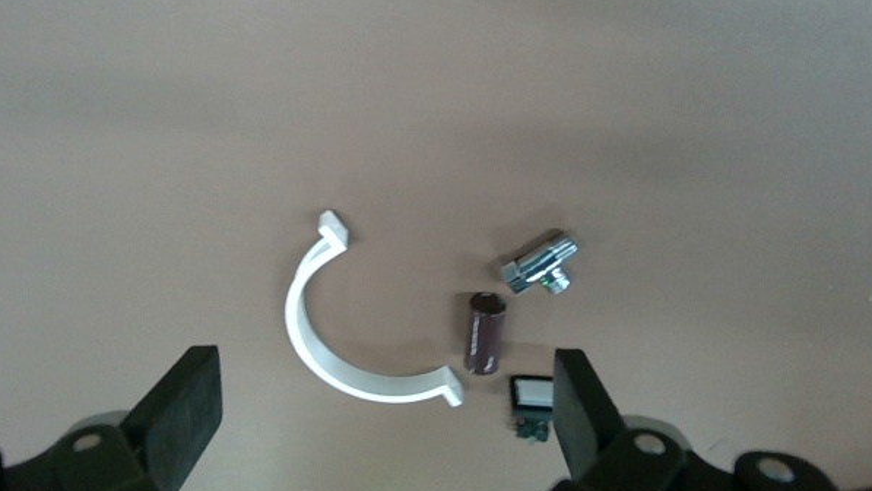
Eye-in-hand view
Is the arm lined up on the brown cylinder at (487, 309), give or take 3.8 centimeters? no
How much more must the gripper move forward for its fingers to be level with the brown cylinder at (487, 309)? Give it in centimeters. 27.3 centimeters ahead.
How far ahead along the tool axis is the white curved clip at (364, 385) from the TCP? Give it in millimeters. Around 305 millimeters to go.
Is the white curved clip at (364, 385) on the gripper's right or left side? It's left for the white curved clip at (364, 385).
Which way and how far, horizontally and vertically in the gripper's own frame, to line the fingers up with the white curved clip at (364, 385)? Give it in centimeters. The gripper should go 4.0 centimeters left and 15.2 centimeters down.
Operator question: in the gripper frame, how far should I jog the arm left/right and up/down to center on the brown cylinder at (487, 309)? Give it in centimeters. To line the gripper up with the brown cylinder at (487, 309) in its own frame, it should move 6.0 centimeters right and 7.4 centimeters down.
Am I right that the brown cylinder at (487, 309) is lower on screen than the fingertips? No.
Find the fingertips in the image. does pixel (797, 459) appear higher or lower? In the image, pixel (797, 459) appears lower than the fingertips.
